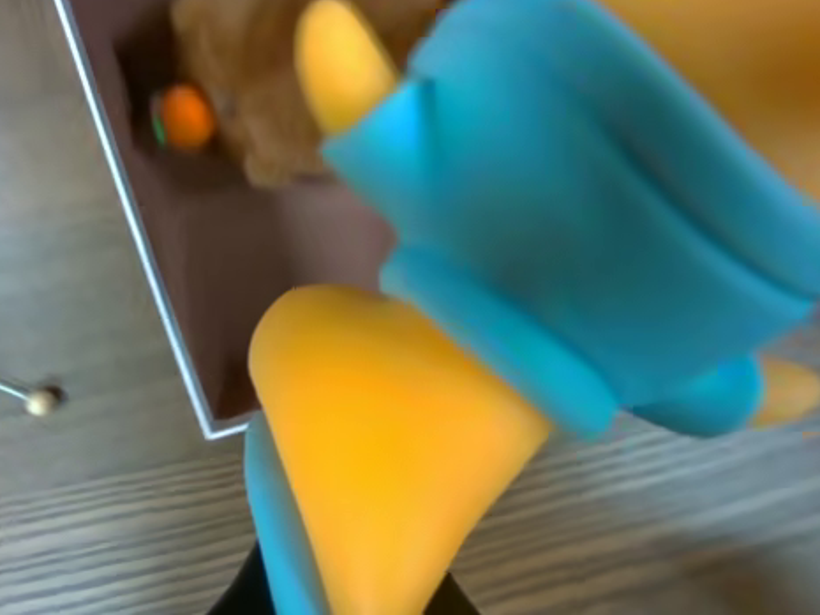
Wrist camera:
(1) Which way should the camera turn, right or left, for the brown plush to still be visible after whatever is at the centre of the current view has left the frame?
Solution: Left
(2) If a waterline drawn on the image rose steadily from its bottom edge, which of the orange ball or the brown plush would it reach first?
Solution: The orange ball
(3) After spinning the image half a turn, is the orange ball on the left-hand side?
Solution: No
